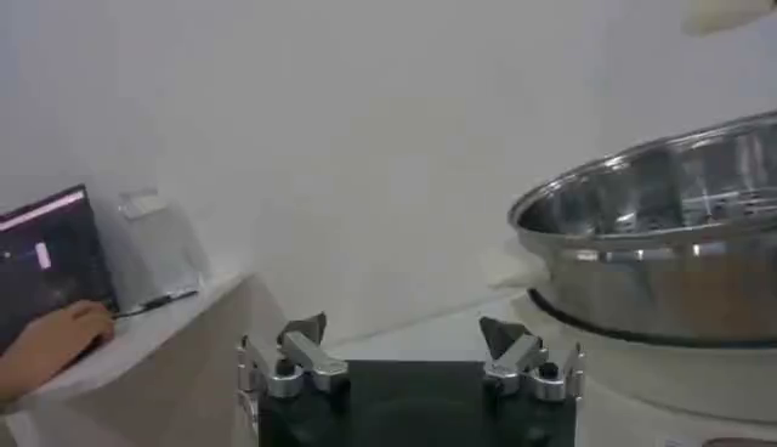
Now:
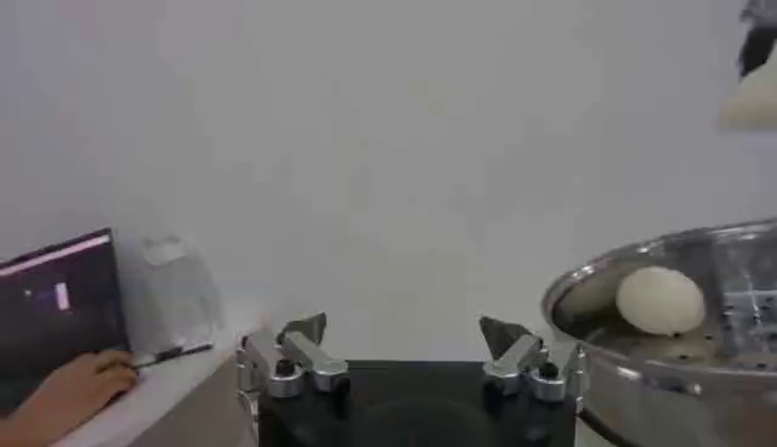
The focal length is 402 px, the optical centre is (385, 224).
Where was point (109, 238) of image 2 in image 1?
[84, 195]
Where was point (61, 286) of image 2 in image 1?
[40, 245]
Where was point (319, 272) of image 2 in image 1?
[300, 216]
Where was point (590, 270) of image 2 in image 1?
[557, 185]
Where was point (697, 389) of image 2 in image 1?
[640, 256]
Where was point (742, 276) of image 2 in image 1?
[697, 182]
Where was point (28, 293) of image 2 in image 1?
[8, 255]
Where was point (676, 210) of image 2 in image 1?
[645, 133]
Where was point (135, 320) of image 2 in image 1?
[120, 275]
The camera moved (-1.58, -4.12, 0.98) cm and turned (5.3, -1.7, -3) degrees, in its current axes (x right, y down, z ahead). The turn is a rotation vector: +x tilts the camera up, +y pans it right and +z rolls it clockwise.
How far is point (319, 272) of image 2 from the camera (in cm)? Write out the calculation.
In image 1: (300, 216)
Lens distortion: small
Corrected for the turn = (300, 216) rotated by (-5.3, 1.7, 3) degrees = (312, 249)
Shift in y = 249 - 272 = -23 px
Pixels from centre = 249 - 224 = 25 px
Depth = (focal length * move down - pixels from centre * move ahead) / shift = (402 * (-4.12) - 25 * 0.98) / (-23) = (-1656.24 - 24.5) / (-23) = -1680.74 / (-23) = 73.1 cm
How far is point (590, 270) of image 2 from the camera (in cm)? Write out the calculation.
In image 1: (557, 185)
Lens distortion: small
Corrected for the turn = (557, 185) rotated by (-5.3, 1.7, 3) degrees = (571, 231)
Shift in y = 231 - 270 = -39 px
Pixels from centre = 231 - 224 = 7 px
Depth = (focal length * move down - pixels from centre * move ahead) / shift = (402 * (-4.12) - 7 * 0.98) / (-39) = (-1656.24 - 6.86) / (-39) = -1663.1 / (-39) = 42.6 cm
